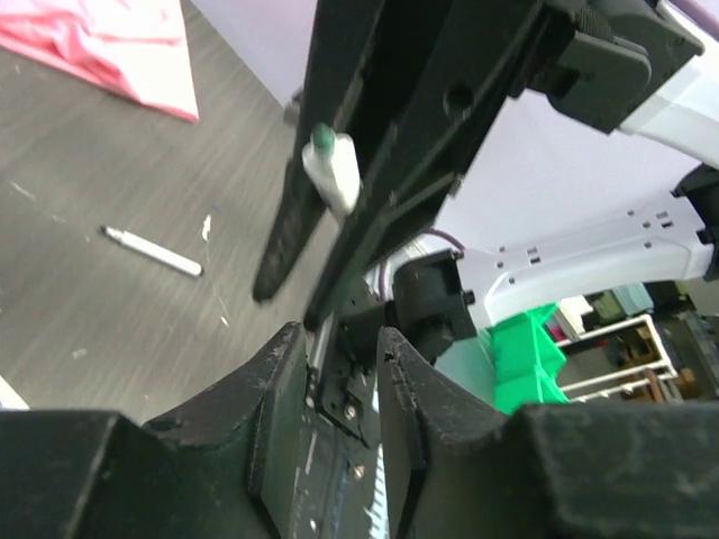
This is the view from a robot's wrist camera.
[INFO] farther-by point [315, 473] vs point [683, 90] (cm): 15.1
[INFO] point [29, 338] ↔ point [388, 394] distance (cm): 26.1
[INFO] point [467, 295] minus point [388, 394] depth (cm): 32.3
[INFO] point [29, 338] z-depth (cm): 27.5
